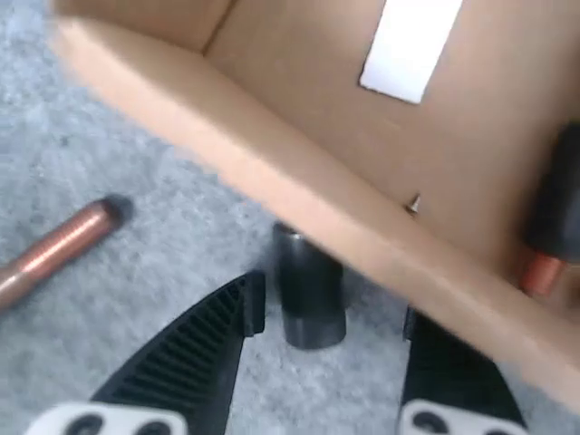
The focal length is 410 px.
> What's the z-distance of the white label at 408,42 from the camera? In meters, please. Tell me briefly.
Around 0.105 m.
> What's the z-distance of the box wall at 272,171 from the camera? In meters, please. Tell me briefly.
Around 0.049 m.
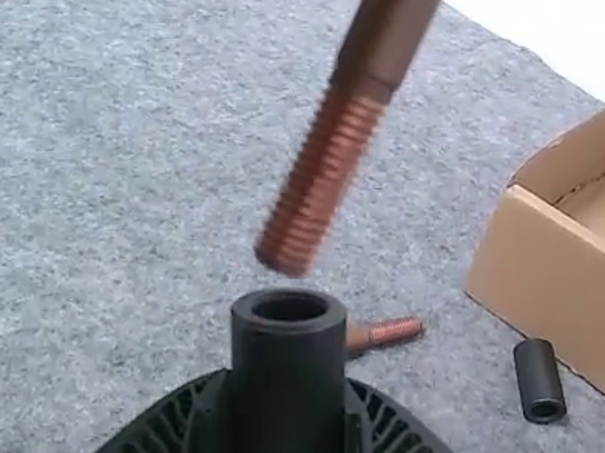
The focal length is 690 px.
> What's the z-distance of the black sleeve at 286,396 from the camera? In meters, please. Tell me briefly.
Around 0.115 m.
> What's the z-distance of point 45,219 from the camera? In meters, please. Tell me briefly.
Around 0.343 m.
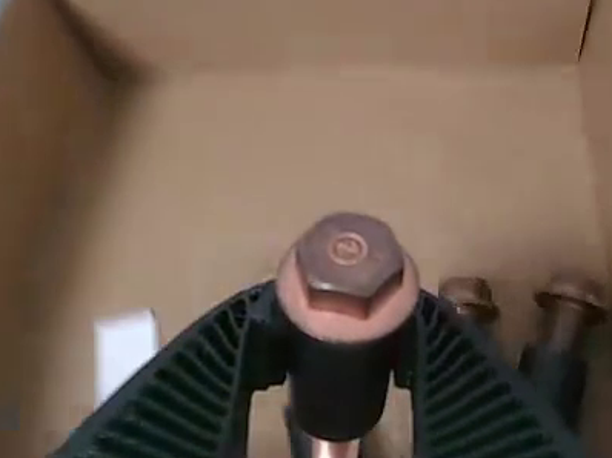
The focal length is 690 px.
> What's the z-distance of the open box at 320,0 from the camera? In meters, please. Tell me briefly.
Around 0.240 m.
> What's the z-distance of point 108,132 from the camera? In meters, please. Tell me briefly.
Around 0.275 m.
